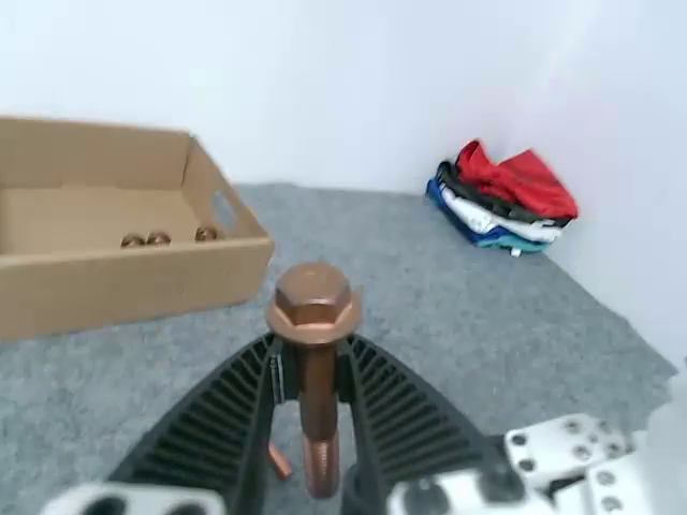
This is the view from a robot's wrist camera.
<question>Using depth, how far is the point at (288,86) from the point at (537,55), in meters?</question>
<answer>0.400</answer>
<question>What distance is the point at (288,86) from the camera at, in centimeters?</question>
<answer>56.0</answer>
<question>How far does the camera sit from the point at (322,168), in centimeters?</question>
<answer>65.8</answer>
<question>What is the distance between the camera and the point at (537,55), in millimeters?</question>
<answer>721</answer>
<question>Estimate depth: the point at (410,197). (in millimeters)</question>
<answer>759</answer>
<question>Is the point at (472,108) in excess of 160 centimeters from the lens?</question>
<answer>No</answer>
